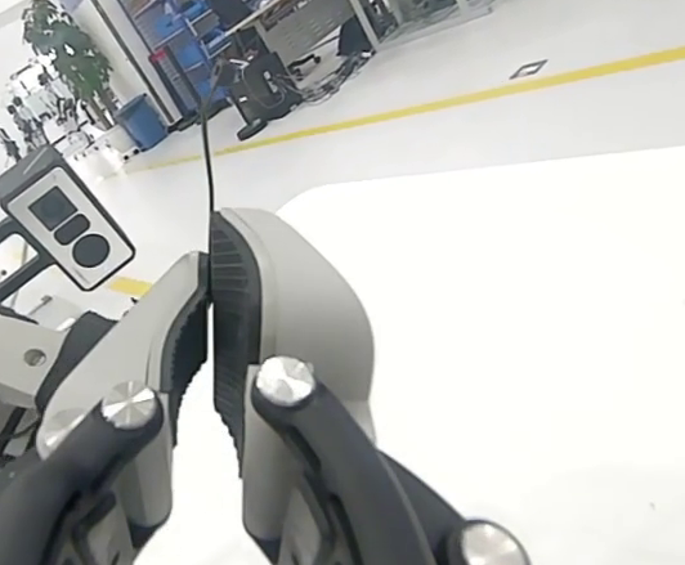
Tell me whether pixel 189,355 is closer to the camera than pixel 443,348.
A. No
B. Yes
B. Yes
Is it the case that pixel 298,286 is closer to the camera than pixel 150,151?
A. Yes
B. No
A. Yes
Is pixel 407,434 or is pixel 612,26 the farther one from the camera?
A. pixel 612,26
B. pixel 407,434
A. pixel 612,26
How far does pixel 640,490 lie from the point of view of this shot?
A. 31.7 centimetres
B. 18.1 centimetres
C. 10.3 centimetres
A. 31.7 centimetres
